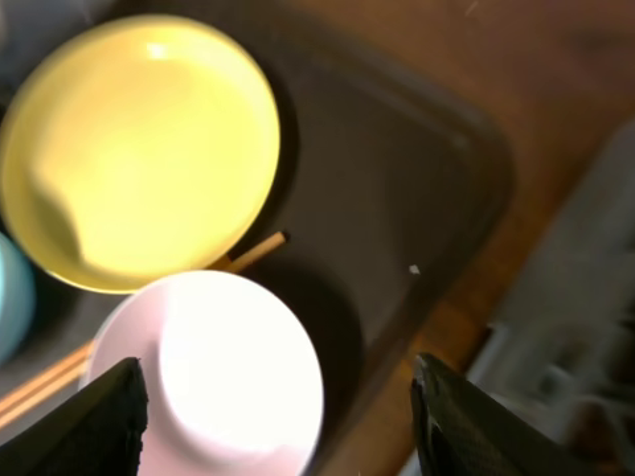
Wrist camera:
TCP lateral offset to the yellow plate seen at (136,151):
Left by 8.9 cm.
